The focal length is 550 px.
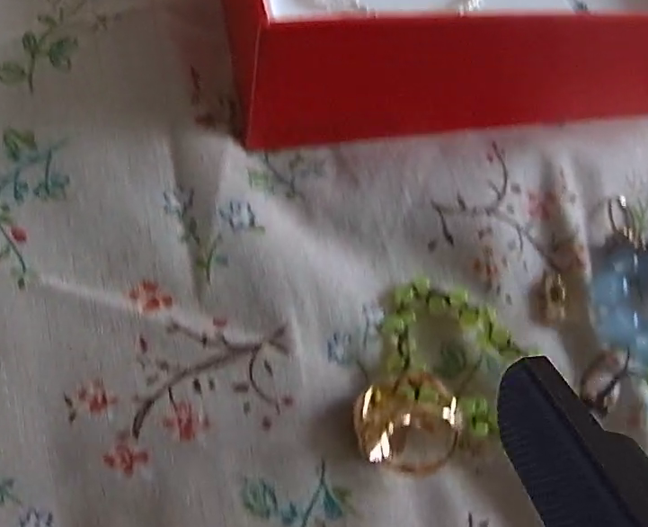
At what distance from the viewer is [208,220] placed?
0.182 metres

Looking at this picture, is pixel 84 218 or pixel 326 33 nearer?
pixel 326 33

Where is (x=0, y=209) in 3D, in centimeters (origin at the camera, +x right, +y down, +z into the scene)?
(-9.4, -1.4, 17.4)

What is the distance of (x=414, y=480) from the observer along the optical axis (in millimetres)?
172

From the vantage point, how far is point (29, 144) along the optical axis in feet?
0.595

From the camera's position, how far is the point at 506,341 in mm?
189

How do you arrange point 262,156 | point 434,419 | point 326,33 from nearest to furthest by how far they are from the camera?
point 326,33
point 434,419
point 262,156

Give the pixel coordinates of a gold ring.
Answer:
(408,427)

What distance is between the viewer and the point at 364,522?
165 millimetres

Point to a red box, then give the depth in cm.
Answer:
(482, 81), 18.5 cm

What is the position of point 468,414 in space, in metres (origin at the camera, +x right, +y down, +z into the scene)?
(0.041, 0.043, 0.181)

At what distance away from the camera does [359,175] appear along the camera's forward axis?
0.652 ft

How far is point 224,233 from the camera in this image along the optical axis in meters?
0.181

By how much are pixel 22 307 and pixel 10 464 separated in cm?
4.4

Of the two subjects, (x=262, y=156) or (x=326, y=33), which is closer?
(x=326, y=33)

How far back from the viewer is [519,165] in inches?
8.15

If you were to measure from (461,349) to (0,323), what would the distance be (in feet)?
0.424

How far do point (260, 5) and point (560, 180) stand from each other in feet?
0.383

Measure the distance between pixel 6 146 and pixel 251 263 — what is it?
83 millimetres
